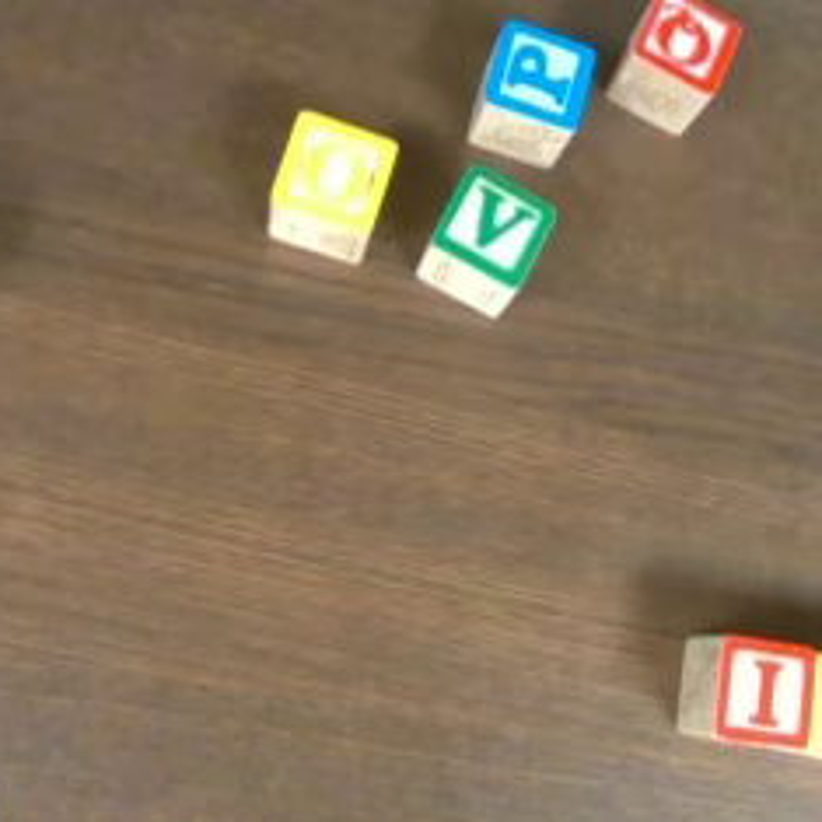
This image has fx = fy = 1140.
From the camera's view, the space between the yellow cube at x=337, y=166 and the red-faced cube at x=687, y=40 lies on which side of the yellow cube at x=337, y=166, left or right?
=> right
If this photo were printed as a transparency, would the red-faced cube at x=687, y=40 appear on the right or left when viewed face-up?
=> right
